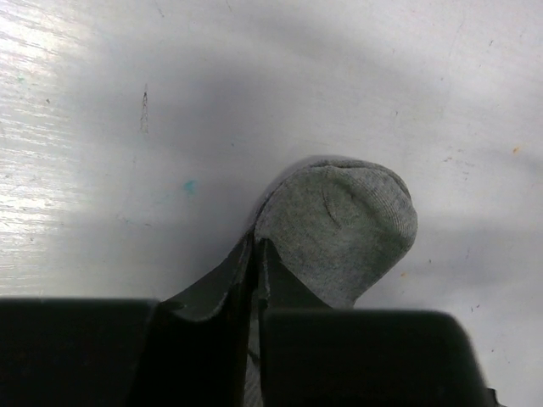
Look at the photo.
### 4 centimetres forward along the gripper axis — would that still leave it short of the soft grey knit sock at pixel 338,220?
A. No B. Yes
A. No

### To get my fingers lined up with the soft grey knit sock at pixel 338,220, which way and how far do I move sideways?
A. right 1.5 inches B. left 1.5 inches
A. right 1.5 inches

